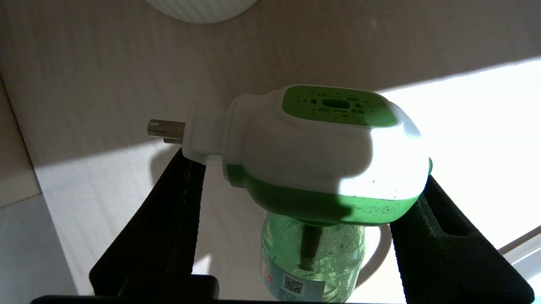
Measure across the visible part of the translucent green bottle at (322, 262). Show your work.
True span ≈ 4.5 cm
Opposite edges: (261, 254), (359, 268)
Span in pixels = √((359 - 261)² + (268 - 254)²) = 99 px
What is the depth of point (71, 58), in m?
0.169
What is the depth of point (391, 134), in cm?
8.2
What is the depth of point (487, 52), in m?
0.163
